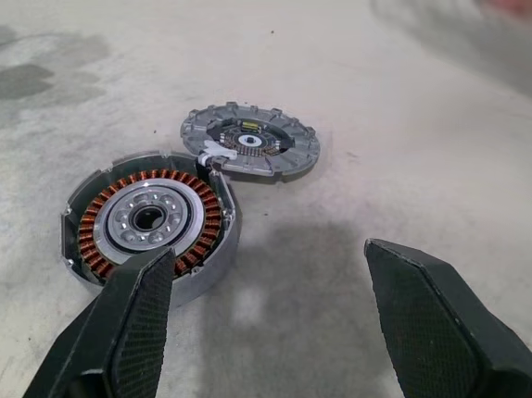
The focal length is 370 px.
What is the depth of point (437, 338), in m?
0.068
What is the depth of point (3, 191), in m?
0.239
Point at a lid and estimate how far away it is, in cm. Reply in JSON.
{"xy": [272, 143], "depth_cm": 24.8}
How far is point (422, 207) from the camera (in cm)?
21.6
